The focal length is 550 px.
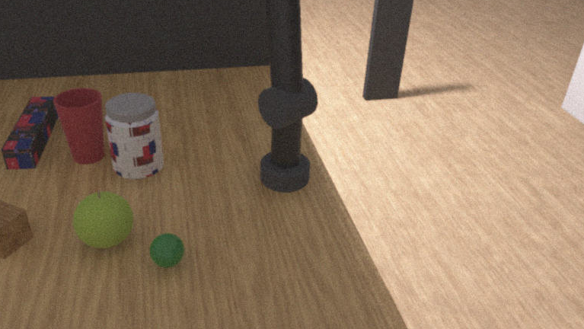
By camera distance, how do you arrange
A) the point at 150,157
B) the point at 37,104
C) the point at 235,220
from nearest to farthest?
1. the point at 235,220
2. the point at 150,157
3. the point at 37,104

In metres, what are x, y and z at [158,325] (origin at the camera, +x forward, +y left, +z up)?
(0.602, 0.148, -0.179)

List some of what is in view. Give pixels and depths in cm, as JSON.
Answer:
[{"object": "cube", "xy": [1, 228], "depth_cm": 65.8}, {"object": "cup", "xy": [82, 123], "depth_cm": 81.5}, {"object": "box", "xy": [30, 134], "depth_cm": 85.8}, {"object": "jar", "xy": [134, 135], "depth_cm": 78.5}]

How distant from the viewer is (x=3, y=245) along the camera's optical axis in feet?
2.193

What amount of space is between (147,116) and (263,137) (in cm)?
23.4

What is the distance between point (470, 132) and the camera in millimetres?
2816

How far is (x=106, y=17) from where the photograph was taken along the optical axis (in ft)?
3.558

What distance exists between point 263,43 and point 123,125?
497 mm

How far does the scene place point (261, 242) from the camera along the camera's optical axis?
0.725m

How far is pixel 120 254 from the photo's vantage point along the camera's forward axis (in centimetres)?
69.3

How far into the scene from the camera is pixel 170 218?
759 mm

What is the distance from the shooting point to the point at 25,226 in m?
0.694

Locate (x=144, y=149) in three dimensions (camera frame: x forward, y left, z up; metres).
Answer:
(0.803, 0.218, 0.022)

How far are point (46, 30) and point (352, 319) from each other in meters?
0.838

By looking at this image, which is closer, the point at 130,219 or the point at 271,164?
the point at 130,219

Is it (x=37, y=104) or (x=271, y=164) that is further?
(x=37, y=104)

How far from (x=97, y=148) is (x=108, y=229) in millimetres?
231

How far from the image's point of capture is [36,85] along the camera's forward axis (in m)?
1.089
